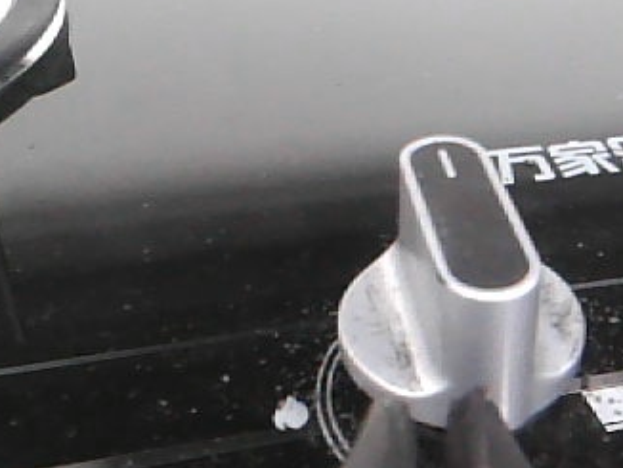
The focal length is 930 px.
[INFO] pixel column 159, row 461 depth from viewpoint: 16.4cm.
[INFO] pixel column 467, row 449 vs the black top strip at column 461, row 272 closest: Pixel column 467, row 449.
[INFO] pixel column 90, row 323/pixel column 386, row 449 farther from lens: Pixel column 90, row 323.
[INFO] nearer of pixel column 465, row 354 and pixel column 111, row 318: Pixel column 465, row 354.
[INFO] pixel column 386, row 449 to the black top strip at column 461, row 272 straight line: 4.7cm.
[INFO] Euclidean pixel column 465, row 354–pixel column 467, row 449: 4.7cm.
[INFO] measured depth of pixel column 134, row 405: 17.5cm.
